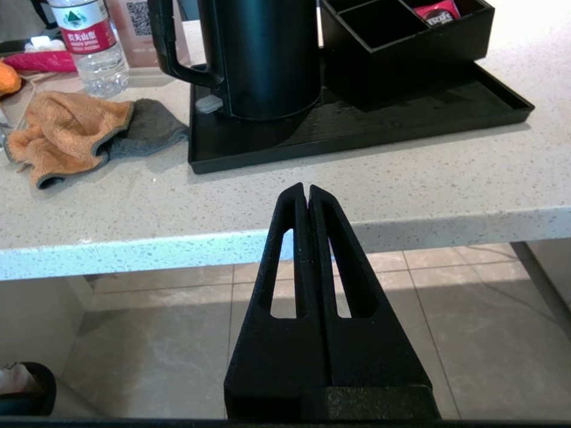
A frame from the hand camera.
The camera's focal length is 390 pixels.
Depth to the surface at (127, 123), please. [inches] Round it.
18

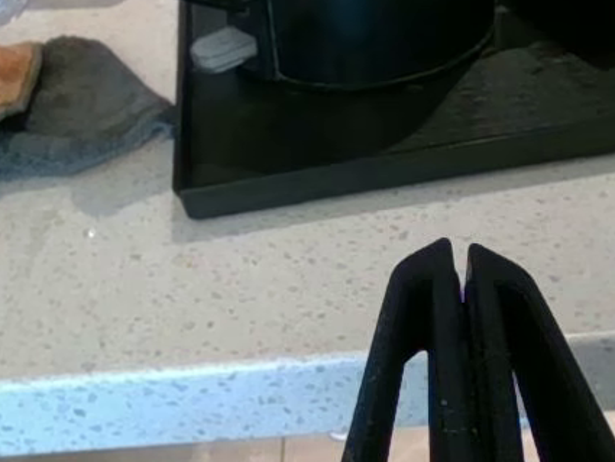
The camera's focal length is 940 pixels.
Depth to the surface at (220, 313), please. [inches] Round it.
14

